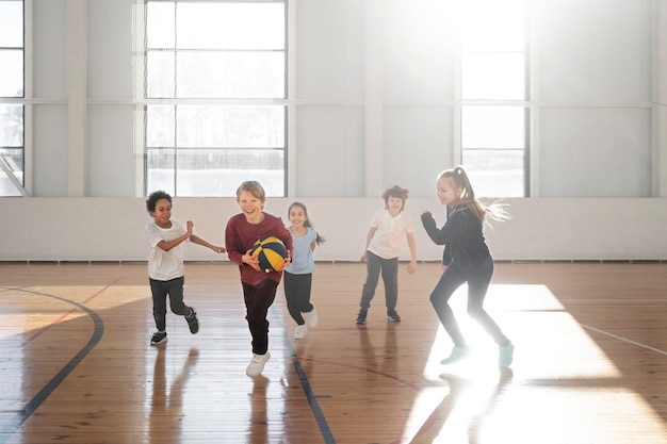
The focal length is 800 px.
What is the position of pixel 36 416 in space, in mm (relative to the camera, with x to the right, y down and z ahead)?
(-1617, 1063, 4359)

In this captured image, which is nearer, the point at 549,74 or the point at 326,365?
the point at 326,365

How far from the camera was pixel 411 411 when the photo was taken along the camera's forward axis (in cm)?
452

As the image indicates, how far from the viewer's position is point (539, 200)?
1648 centimetres

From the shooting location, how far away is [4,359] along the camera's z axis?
6.03 metres

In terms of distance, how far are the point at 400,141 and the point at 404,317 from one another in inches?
340

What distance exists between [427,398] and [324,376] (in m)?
0.91

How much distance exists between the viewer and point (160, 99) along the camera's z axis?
16328 millimetres

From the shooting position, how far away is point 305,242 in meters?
7.01

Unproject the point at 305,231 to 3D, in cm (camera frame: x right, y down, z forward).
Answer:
(-25, 8, 707)

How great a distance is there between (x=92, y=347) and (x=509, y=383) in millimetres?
3400

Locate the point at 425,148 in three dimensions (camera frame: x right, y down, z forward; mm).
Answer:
(1914, -1527, 16609)

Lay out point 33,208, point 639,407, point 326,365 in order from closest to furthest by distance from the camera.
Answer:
point 639,407
point 326,365
point 33,208

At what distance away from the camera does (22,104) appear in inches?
638

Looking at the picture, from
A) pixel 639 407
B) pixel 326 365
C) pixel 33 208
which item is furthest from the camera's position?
pixel 33 208

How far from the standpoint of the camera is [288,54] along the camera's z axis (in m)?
16.4

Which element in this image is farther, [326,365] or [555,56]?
[555,56]

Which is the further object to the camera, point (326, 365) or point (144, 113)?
point (144, 113)

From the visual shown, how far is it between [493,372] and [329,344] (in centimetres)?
164

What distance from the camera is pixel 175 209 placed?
16125 millimetres

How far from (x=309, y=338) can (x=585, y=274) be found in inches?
321

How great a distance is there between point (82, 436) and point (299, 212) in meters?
3.37

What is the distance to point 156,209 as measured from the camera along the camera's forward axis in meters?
6.49
